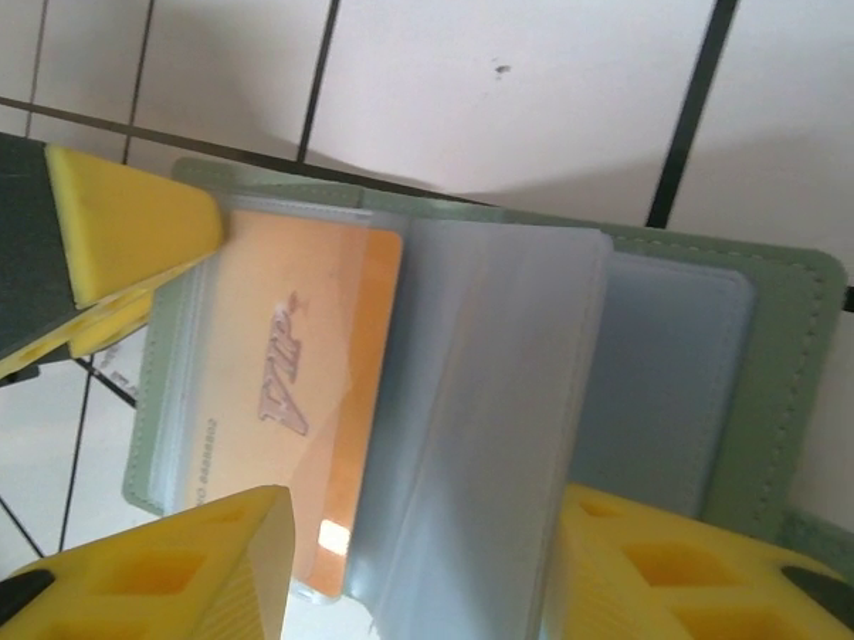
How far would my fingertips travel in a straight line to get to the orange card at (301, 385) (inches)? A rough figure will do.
Roughly 2 in.
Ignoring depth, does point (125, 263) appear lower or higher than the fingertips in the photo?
Higher.
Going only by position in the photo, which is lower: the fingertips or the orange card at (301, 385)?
The fingertips.
